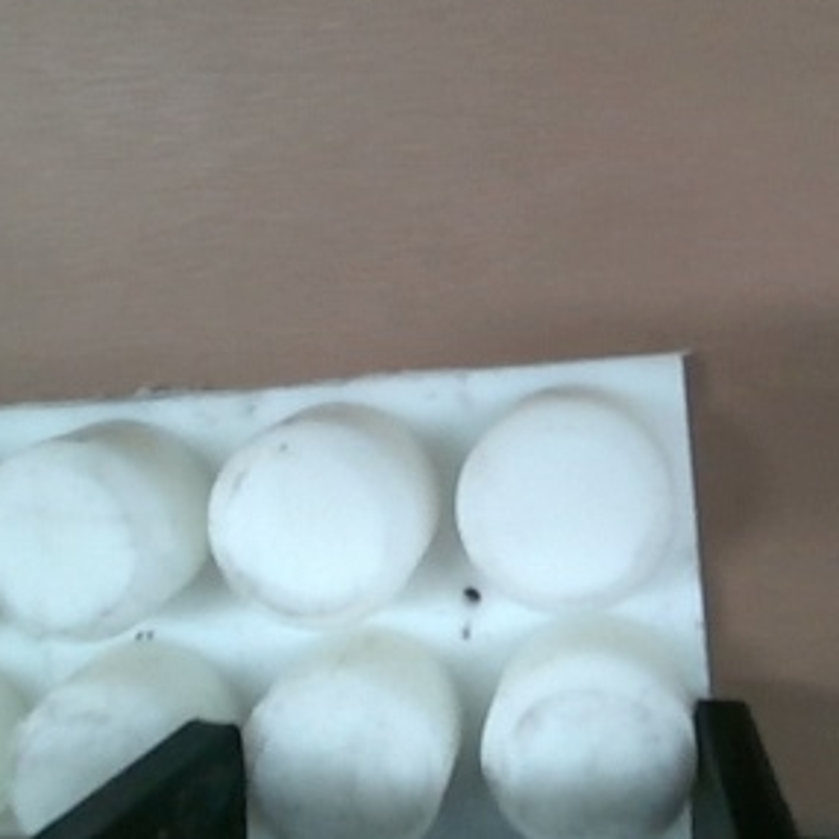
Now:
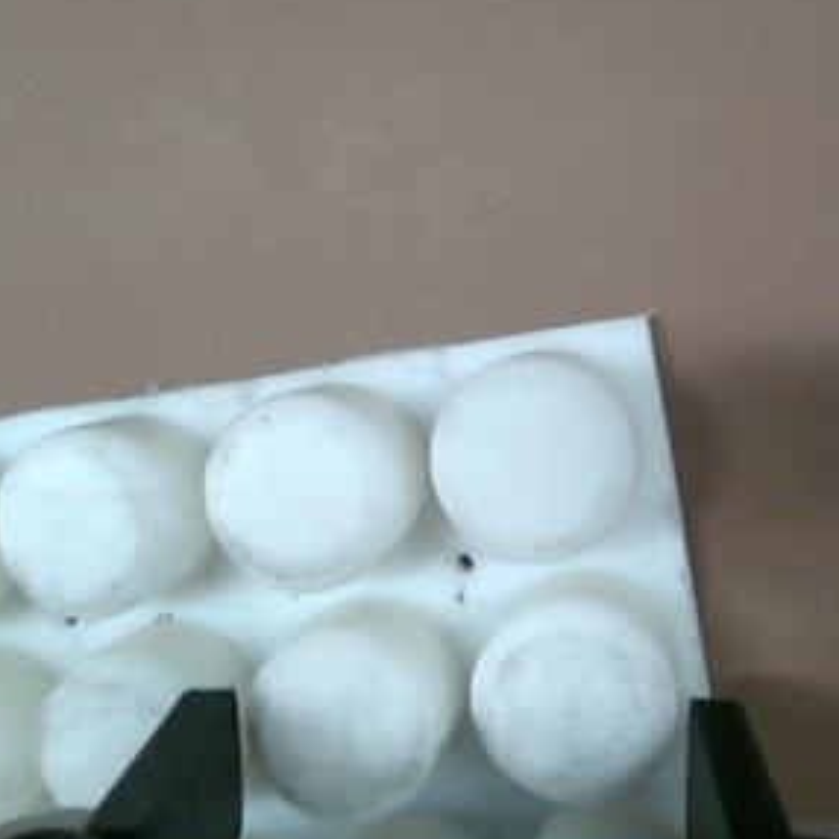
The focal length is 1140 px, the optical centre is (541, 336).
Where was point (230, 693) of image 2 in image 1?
moved
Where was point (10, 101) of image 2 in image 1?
out of view
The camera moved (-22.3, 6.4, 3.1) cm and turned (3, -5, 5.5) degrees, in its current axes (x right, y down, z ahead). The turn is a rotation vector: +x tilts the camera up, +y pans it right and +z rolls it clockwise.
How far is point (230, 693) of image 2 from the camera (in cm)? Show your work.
Same point in image 1: it moved, so can't triangulate
Estimated depth ≈ 15.6 cm
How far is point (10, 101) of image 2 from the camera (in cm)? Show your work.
Same point in image 1: out of view, so can't triangulate
Estimated depth ≈ 18.0 cm
